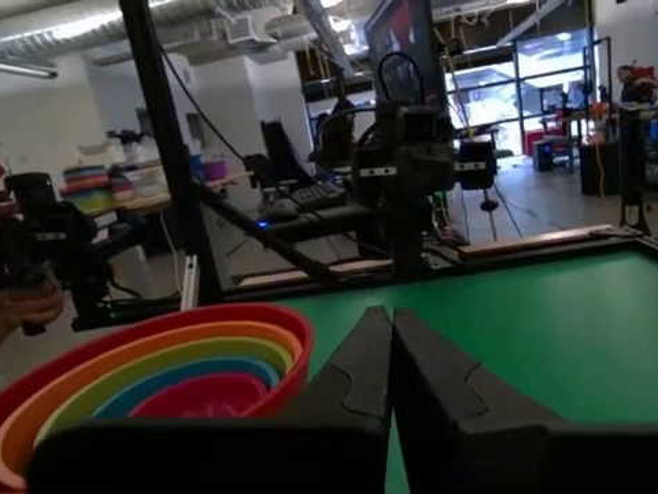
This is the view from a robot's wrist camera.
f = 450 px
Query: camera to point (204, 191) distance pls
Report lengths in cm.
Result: 77 centimetres
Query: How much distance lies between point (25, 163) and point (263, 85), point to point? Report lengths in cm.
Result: 257 centimetres
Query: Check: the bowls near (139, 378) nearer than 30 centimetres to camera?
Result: nope
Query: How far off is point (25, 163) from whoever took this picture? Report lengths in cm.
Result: 415 centimetres
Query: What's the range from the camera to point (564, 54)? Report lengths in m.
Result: 4.72 metres
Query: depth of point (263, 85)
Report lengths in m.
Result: 5.27 metres
